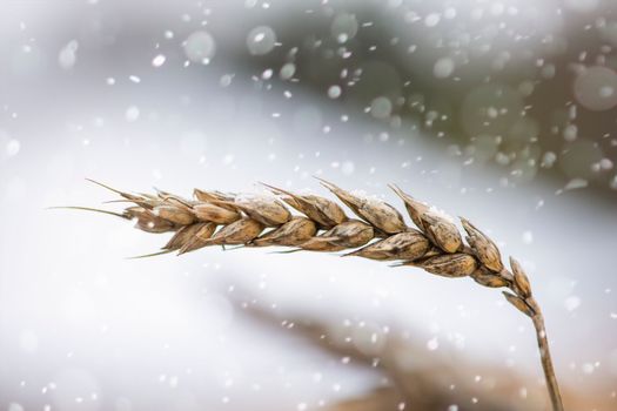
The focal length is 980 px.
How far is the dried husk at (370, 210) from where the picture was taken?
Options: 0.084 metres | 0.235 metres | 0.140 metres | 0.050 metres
0.140 metres
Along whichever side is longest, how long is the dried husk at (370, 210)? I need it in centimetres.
1.4 centimetres
